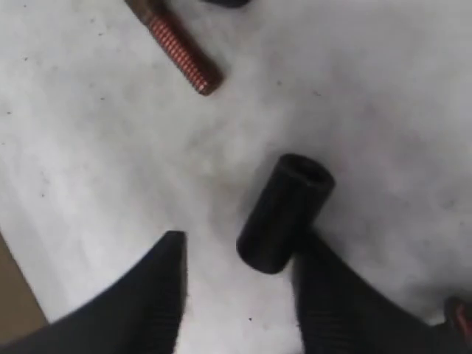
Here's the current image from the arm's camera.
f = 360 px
1. Looking at the picture, what's the actual width of the loose sleeve @ <287, 211> (centimetres)? Reply in plain English.
About 1.6 centimeters across.
2. I'm curious how long the loose sleeve @ <287, 211> is. In centimetres, please. Reply in plain English.
Maybe 3.6 centimeters.
